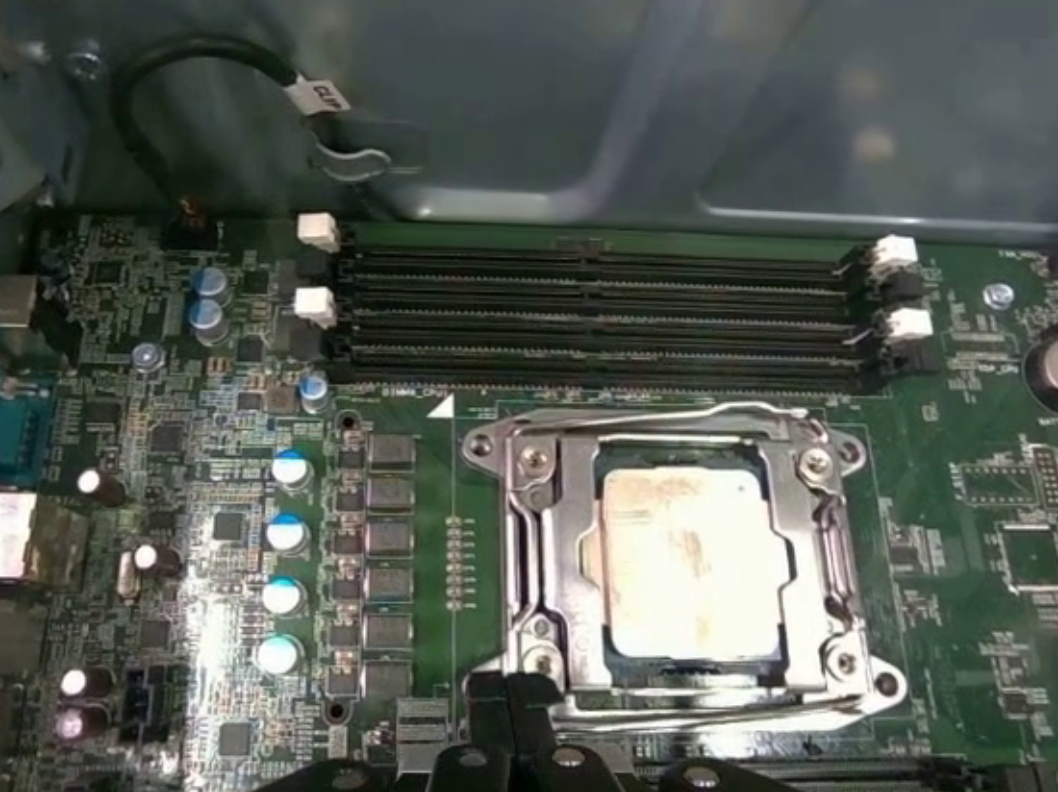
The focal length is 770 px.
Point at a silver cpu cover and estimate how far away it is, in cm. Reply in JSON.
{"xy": [680, 585], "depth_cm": 17.2}
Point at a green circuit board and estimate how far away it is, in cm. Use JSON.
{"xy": [960, 502], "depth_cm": 19.2}
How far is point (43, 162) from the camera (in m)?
0.147
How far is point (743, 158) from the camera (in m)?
0.183
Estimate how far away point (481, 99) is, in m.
0.168
